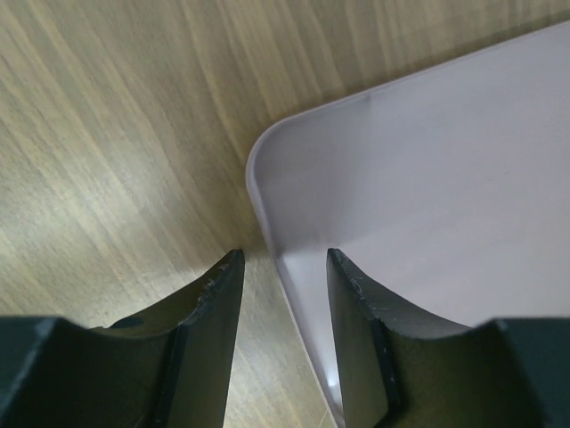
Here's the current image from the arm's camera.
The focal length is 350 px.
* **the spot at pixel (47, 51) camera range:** 11.3 cm
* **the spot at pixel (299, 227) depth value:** 15.2 cm
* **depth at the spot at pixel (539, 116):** 15.7 cm
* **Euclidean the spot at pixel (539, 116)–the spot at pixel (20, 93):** 20.8 cm
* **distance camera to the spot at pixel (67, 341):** 3.7 cm
